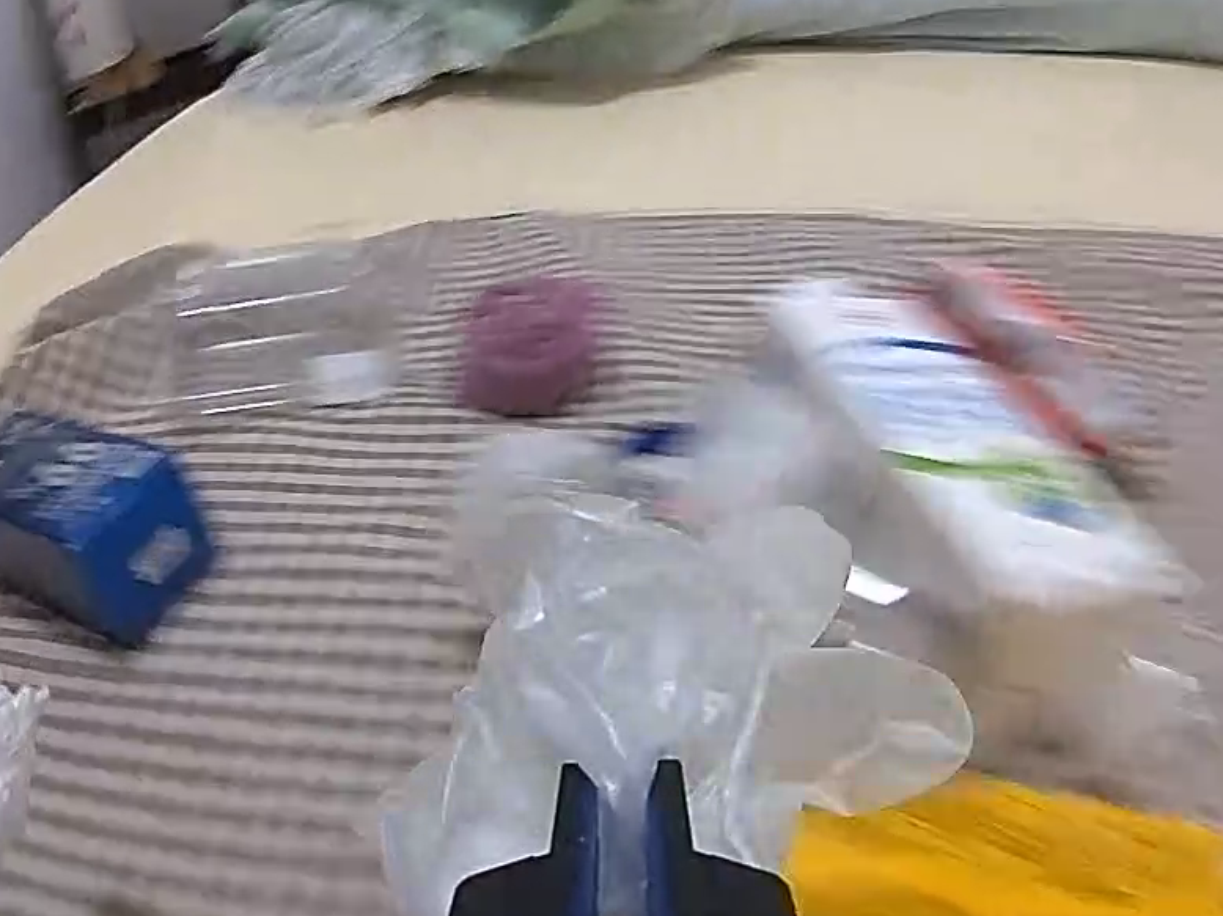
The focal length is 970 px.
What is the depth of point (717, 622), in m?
0.136
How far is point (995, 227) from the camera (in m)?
0.588
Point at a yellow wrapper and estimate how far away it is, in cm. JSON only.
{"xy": [1039, 896], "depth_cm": 22.8}
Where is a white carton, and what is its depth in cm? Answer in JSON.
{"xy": [961, 464], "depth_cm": 30.4}
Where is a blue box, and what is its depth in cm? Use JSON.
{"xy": [80, 519], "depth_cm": 32.1}
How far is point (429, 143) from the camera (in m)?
0.793
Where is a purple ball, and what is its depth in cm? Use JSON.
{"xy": [532, 346], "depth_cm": 43.3}
